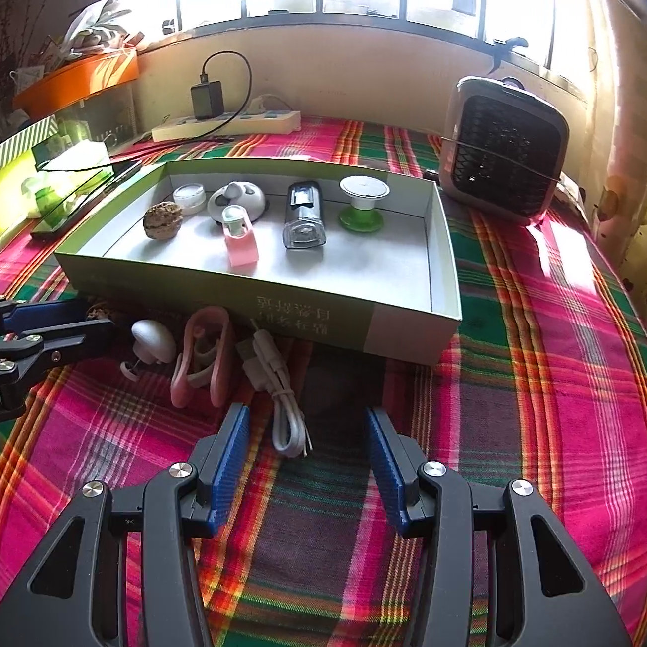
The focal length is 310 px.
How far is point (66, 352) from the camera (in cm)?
10.6
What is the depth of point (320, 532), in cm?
9.8
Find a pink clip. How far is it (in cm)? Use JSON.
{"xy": [205, 362], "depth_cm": 13.4}
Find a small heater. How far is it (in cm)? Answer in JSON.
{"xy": [503, 151], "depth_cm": 18.7}
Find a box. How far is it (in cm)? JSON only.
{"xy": [310, 299], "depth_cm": 12.6}
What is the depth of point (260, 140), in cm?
36.1
